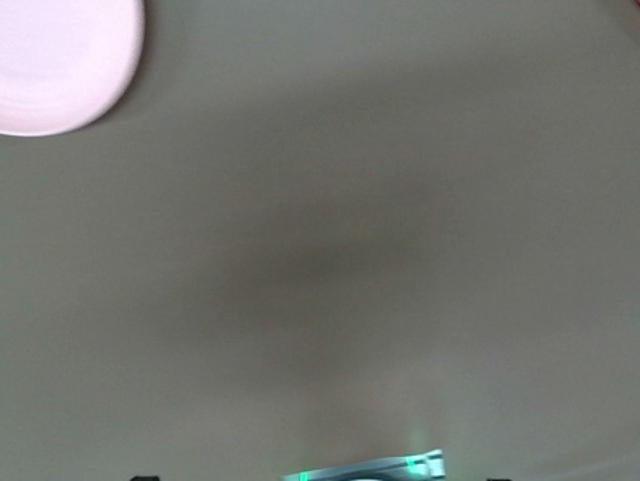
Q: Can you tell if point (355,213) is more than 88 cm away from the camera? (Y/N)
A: N
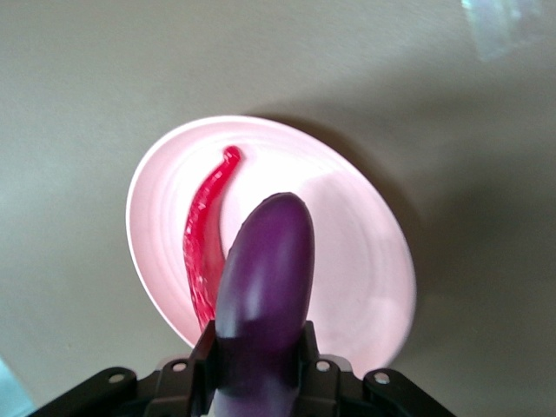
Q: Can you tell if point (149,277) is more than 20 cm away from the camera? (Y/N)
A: Y
